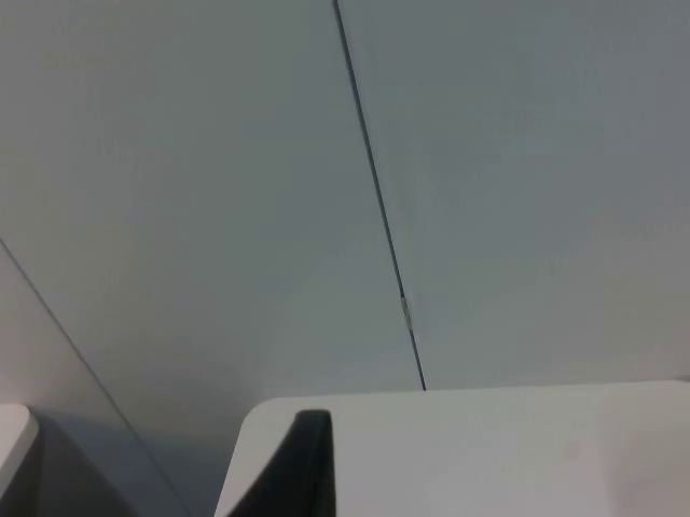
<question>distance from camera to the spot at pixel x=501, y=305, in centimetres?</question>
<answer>Depth: 64.5 centimetres.</answer>
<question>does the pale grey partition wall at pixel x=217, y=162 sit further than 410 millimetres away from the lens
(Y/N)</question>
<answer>Y</answer>
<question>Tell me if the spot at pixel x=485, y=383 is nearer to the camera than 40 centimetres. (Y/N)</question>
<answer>N</answer>
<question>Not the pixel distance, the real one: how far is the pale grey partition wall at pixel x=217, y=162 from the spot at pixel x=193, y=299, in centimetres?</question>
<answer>Roughly 18.0 centimetres.</answer>
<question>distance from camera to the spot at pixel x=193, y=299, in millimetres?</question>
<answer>Depth: 691 millimetres.</answer>
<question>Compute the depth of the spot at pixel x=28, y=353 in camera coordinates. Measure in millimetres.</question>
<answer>Somewhere near 782 millimetres.</answer>
